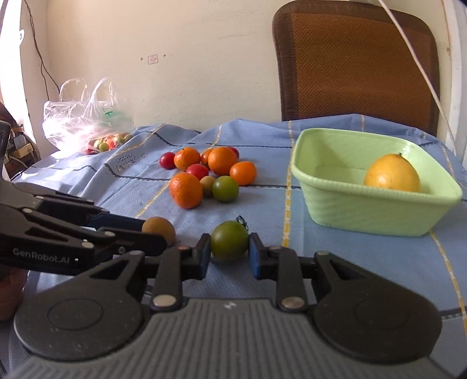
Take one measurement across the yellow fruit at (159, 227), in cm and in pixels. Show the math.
Real span ≈ 2.7 cm
Opposite edges: (145, 220), (175, 237)
Span in pixels = sqrt((175 - 145)^2 + (237 - 220)^2) = 34 px
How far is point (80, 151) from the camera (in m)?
0.480
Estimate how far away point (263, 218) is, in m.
0.200
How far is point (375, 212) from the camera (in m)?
0.141
